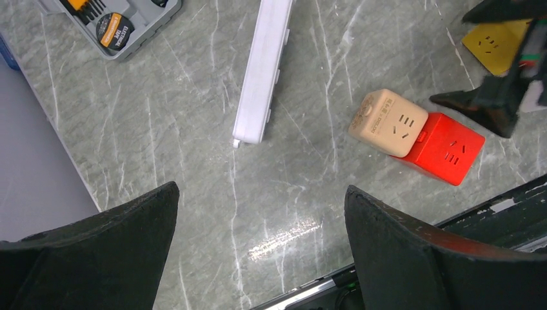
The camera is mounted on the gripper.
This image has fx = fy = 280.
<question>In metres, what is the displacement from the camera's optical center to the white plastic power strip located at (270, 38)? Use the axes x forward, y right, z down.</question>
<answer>(0.271, -0.002, -0.115)</answer>
